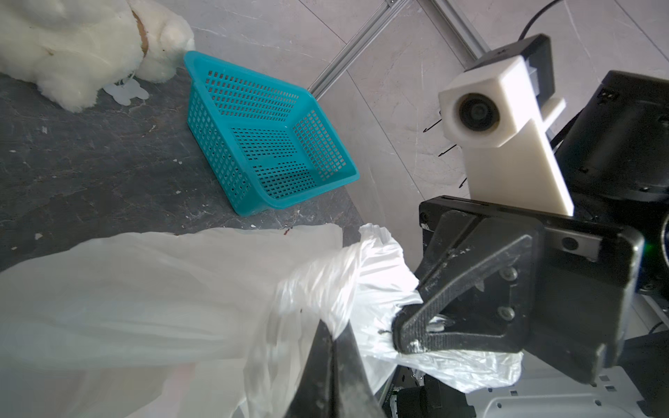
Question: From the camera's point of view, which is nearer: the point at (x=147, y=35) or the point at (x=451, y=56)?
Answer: The point at (x=147, y=35).

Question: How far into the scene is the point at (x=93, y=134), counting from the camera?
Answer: Approximately 298 mm.

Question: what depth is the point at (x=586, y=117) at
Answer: Approximately 141 mm.

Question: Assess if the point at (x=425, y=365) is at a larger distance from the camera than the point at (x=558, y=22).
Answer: No.

